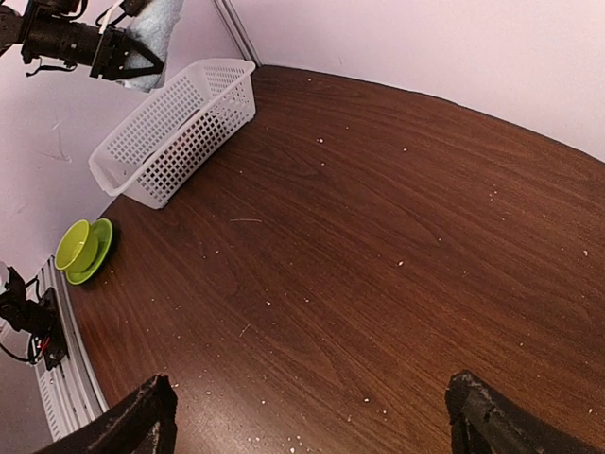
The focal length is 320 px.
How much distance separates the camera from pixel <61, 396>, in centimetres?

roughly 38.3 cm

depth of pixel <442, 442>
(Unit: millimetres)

roughly 228 mm

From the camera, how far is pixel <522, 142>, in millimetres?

roughly 376 mm

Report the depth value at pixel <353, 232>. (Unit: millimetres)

roughly 388 mm

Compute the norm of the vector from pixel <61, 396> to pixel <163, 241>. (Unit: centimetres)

roughly 34.3 cm

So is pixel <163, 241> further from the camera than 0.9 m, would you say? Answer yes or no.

no

